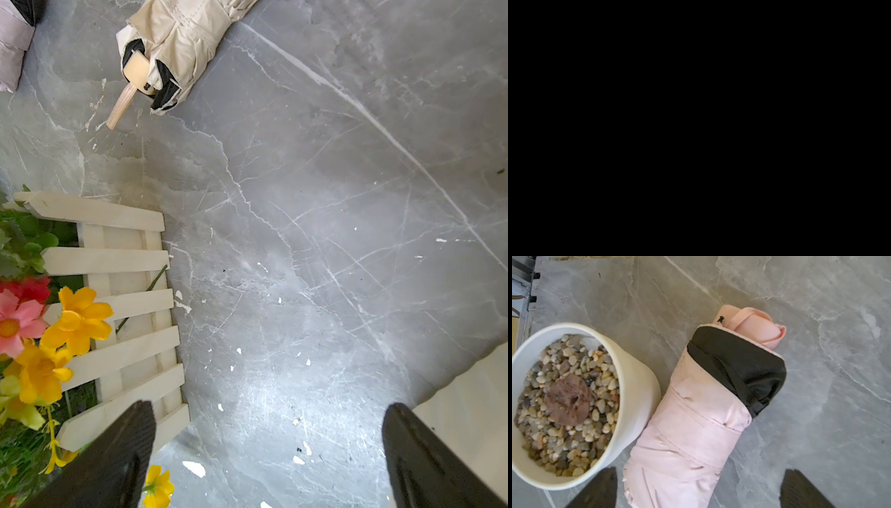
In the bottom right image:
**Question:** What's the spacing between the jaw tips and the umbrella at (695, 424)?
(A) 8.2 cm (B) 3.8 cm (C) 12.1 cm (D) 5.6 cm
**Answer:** D

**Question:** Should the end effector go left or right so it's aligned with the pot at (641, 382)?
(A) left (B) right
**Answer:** A

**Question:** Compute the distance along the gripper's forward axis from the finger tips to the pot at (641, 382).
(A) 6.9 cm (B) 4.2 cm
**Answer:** A

